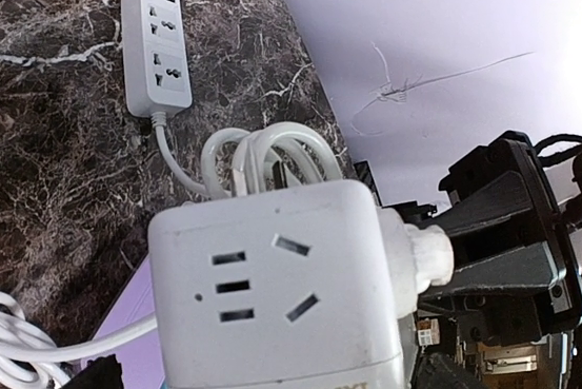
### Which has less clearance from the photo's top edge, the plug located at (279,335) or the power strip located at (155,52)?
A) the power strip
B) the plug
A

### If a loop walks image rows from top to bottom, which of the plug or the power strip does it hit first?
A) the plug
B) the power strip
B

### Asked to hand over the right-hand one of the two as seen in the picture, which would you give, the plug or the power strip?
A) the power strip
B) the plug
B

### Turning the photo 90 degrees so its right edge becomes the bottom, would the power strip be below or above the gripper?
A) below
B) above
B

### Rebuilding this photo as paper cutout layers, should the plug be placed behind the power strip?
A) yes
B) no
B

